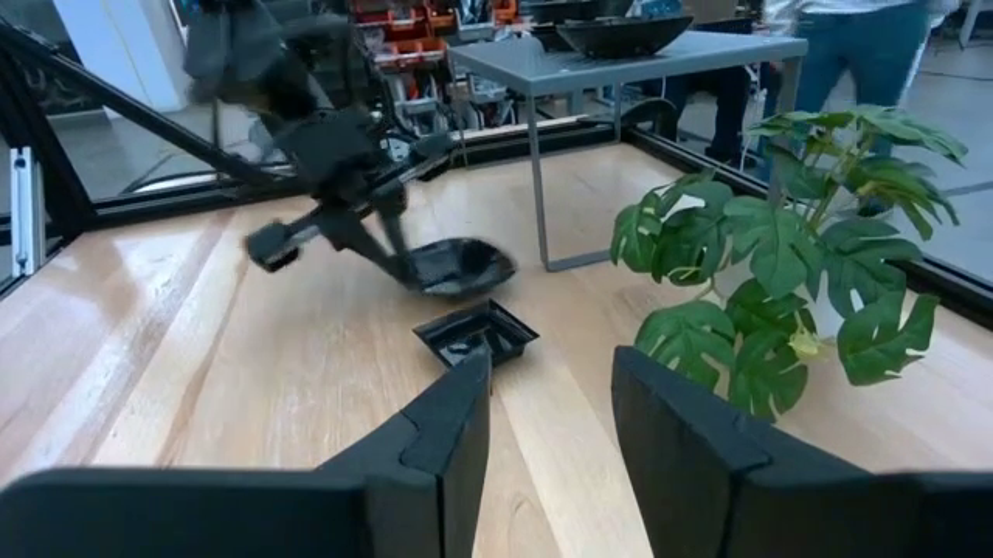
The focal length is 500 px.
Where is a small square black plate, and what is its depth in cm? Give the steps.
Pixel: (481, 326)
Endpoints: (437, 354), (520, 321)
Apparent size = sqrt((520 - 437)**2 + (354 - 321)**2) = 89 px
Real size ~ 6.0 cm
Depth = focal length * real size / apparent size = 500 * 6.0 / 89 = 33.7 cm
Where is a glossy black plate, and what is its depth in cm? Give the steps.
Pixel: (463, 265)
Endpoints: (416, 268), (515, 268)
Apparent size = 515 - 416 = 99 px
Real size ~ 8.1 cm
Depth = focal length * real size / apparent size = 500 * 8.1 / 99 = 40.9 cm
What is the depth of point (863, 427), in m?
0.25
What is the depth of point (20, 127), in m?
0.53
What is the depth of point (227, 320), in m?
0.40
